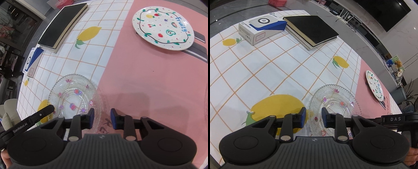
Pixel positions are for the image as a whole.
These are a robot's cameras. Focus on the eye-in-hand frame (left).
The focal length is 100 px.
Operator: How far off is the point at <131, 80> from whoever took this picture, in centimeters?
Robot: It's about 16.2 cm away.
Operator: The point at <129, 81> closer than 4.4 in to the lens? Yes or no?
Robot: no
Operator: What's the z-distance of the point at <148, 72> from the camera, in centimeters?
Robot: 15.3 cm or so.
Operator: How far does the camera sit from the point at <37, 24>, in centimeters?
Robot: Approximately 144.0 cm.
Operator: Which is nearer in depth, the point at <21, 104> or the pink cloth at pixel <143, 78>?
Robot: The pink cloth at pixel <143, 78>, I think.
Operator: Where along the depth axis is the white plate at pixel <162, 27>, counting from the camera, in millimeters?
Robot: Its depth is about 146 mm.
